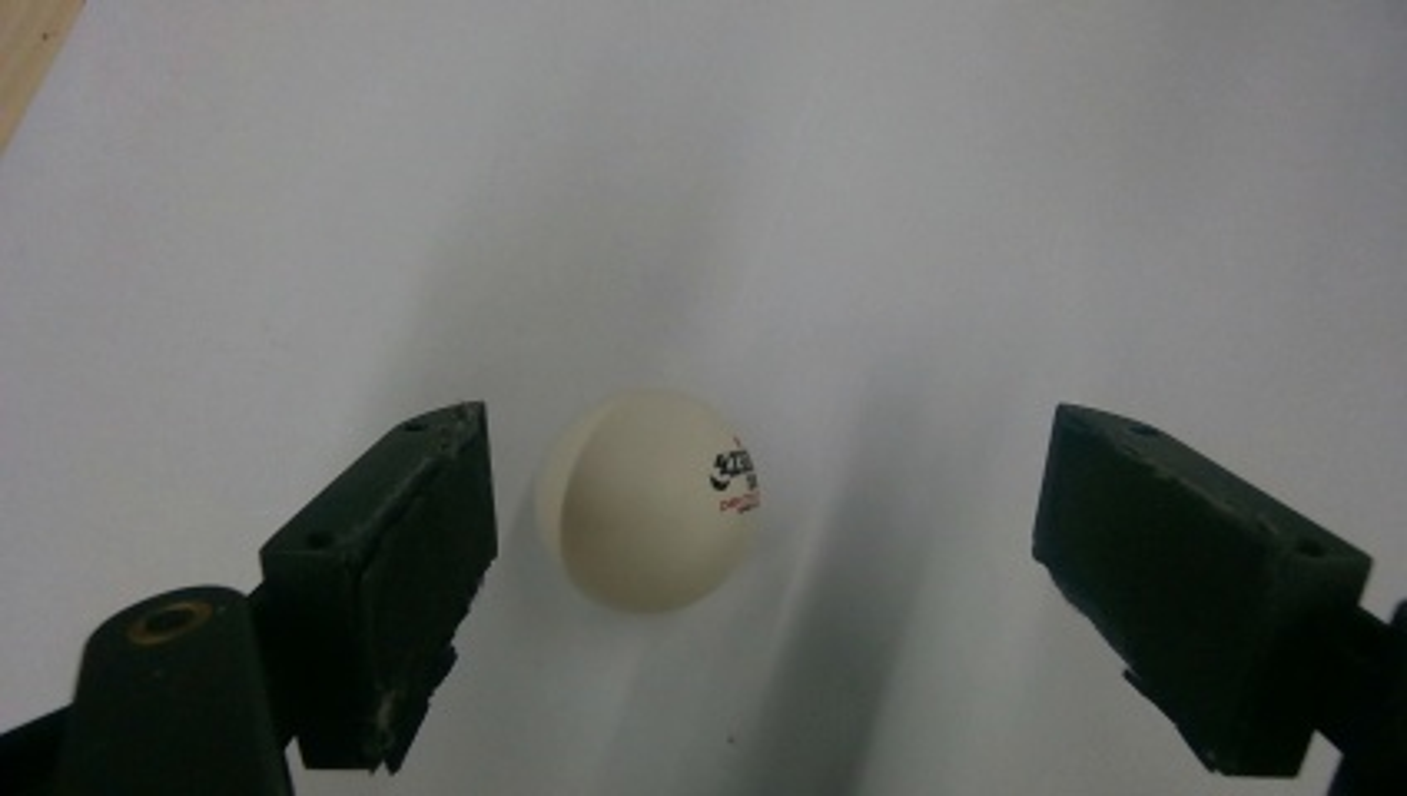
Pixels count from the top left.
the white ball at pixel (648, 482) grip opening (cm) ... 3.8
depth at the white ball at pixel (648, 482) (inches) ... 4.7
